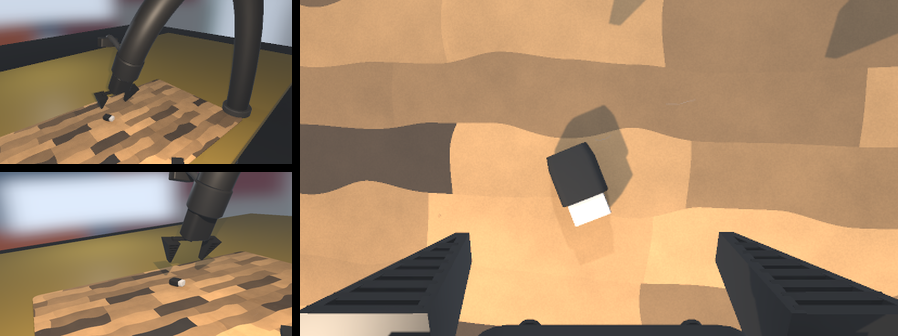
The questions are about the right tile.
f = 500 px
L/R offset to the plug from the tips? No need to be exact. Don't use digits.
Left by three millimetres
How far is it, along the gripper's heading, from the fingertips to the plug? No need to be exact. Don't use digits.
Fifty-four millimetres
